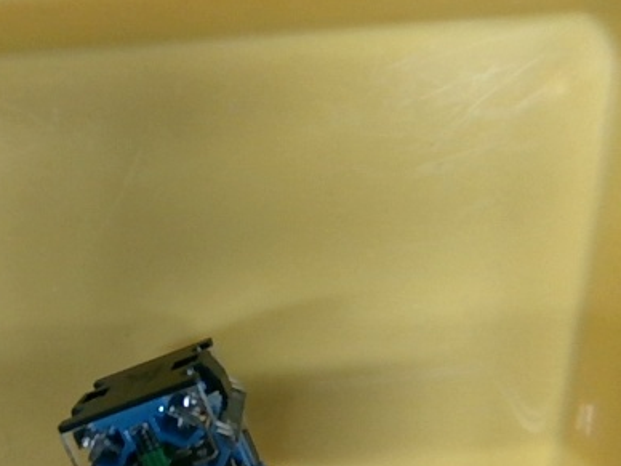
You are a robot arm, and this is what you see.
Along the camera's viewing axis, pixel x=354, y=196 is 15.8 cm out.
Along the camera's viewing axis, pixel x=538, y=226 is 16.4 cm out.
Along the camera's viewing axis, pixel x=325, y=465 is 18.4 cm out.
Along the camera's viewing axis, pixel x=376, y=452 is 18.4 cm out.
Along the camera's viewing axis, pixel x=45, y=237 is 15.4 cm out.
